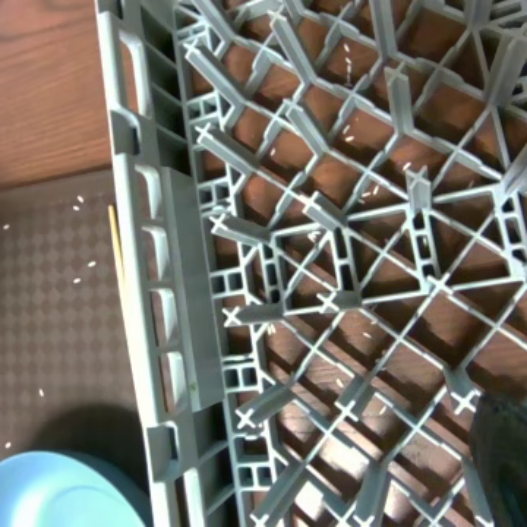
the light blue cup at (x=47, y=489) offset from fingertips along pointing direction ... 20.3 cm
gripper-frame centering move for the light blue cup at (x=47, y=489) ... left by 15.2 cm, down by 26.2 cm
